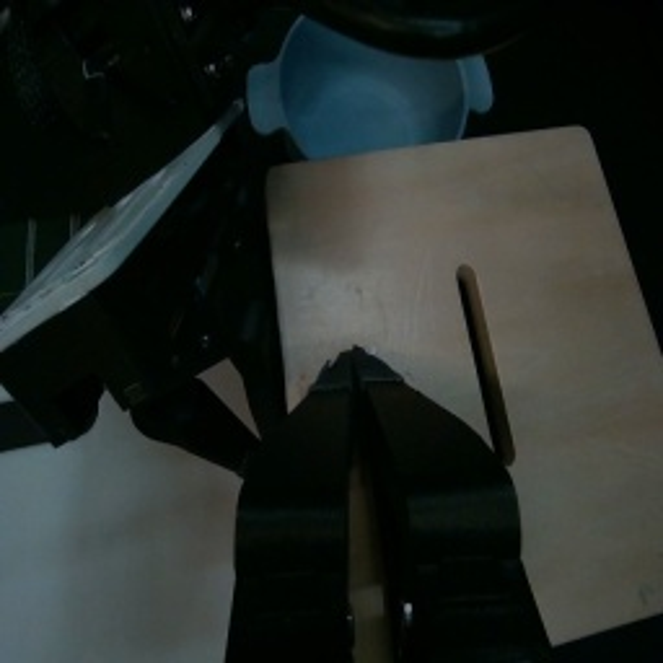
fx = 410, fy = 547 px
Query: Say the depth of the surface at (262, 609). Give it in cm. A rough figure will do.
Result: 7
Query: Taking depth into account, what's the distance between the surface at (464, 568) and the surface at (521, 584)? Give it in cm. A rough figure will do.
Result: 1
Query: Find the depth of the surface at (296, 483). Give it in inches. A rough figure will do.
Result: 3
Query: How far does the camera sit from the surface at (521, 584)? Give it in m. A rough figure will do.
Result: 0.07
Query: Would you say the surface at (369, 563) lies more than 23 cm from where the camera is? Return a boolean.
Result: False
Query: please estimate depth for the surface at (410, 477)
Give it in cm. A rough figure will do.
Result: 8
